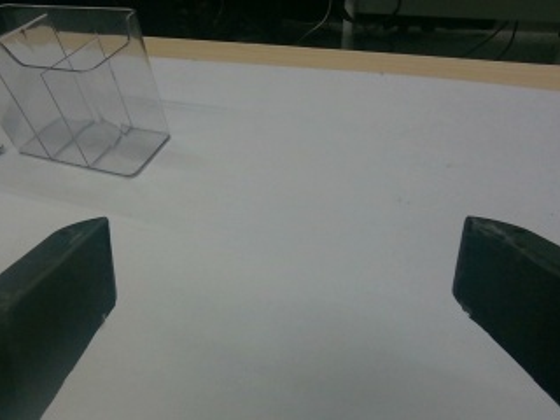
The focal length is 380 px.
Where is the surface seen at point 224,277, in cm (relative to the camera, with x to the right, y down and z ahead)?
(-3.2, 3.8, 21.4)

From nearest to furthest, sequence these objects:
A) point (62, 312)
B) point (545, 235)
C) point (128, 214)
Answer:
point (62, 312)
point (545, 235)
point (128, 214)

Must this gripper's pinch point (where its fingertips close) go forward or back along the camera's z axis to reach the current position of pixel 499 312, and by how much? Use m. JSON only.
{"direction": "back", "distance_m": 0.033}

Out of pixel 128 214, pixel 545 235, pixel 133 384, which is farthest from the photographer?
pixel 128 214

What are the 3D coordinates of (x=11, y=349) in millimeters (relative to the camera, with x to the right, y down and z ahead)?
(-42, 22, 55)

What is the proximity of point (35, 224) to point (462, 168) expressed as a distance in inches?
11.61

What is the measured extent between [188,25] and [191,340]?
1705 mm

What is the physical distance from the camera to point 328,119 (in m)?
0.318

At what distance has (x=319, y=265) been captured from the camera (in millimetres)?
218

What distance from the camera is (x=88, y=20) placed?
0.255 meters

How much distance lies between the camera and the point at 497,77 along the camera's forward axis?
38.3 centimetres

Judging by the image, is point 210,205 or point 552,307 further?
point 210,205

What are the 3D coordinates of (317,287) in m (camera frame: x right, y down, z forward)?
(0.020, 0.042, 0.208)

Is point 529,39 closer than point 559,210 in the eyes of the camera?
No

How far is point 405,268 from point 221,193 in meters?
0.126

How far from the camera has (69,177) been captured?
28.2cm

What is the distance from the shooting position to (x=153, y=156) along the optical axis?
11.62 inches

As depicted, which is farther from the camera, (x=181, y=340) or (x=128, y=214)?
(x=128, y=214)

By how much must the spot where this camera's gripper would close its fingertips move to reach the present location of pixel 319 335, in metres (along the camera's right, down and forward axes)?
(0.020, 0.055, 0.077)

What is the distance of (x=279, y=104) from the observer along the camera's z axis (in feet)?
1.108

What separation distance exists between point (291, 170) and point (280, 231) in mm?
57

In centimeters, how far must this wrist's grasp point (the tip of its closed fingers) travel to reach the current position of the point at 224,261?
11.6

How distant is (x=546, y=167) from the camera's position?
10.45 inches

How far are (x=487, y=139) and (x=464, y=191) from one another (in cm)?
6.3

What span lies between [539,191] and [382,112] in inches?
4.91

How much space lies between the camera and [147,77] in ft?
0.875

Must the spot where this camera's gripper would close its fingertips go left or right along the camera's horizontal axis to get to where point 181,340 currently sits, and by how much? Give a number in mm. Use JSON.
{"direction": "left", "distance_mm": 49}
